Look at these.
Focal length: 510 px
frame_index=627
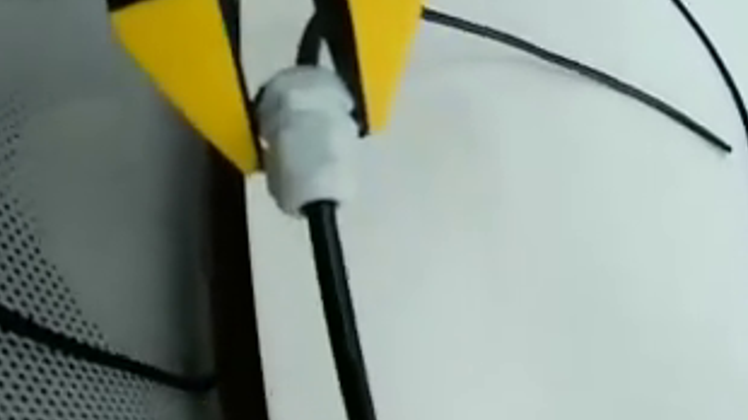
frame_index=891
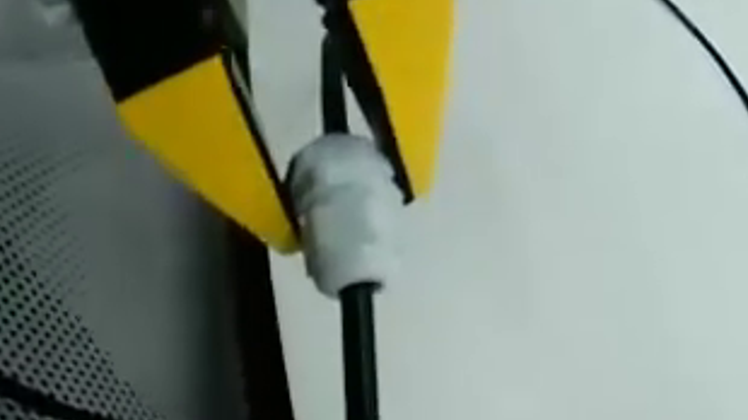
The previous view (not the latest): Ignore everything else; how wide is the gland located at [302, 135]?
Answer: About 0.8 in.
